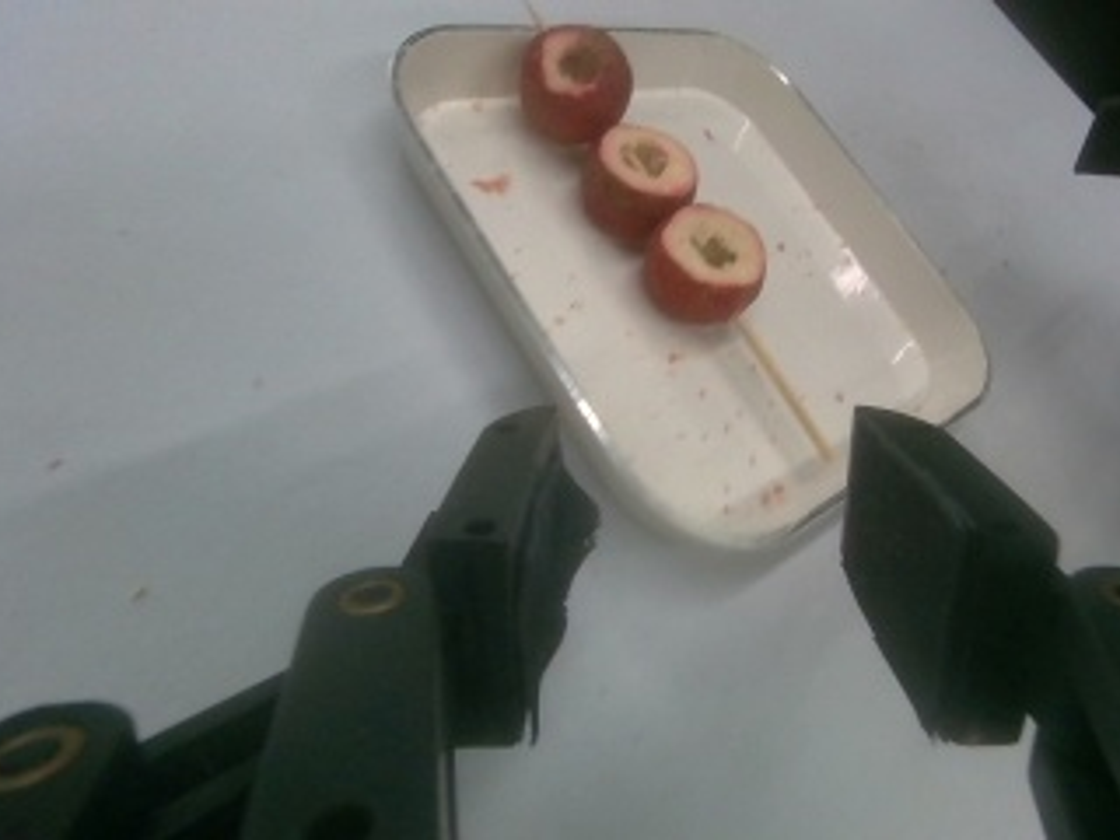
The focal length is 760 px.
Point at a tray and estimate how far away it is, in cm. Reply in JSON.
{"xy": [684, 425], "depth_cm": 18.5}
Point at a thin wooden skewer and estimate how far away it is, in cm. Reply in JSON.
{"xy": [747, 327], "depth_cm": 21.1}
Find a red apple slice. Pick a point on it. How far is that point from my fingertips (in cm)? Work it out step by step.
Where the fingertips would meet: pixel (695, 471), depth: about 11.4 cm
Red apple slice: pixel (705, 253), depth: about 19.0 cm
Forward = object depth - fingertip depth = 19.0 - 11.4 = 7.6 cm
Right of the fingertips: about 0.9 cm
Down from the fingertips: about -4.9 cm
Total distance = sqrt(forward^2 + right^2 + down^2) = sqrt(7.6^2 + 0.9^2 + (-4.9)^2) = 9.1 cm
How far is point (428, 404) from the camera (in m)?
0.159
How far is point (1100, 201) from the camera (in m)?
0.404
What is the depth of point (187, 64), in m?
0.171
